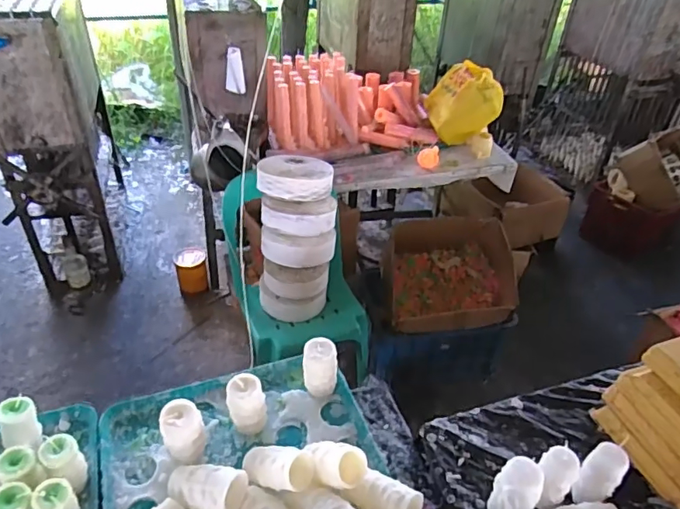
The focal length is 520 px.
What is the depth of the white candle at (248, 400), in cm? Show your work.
Opposite edges: (242, 372), (250, 435)
Real span ≈ 10.9 cm
Span in the image = sqrt((250 - 242)^2 + (435 - 372)^2) = 64 px
Depth = focal length * real span / span in the image = 520 * 10.9 / 64 = 88.6 cm
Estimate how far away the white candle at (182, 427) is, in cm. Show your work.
Opposite edges: (182, 398), (182, 463)
Real span ≈ 10.7 cm
Span in the image = 463 - 398 = 65 px
Depth = focal length * real span / span in the image = 520 * 10.7 / 65 = 85.6 cm
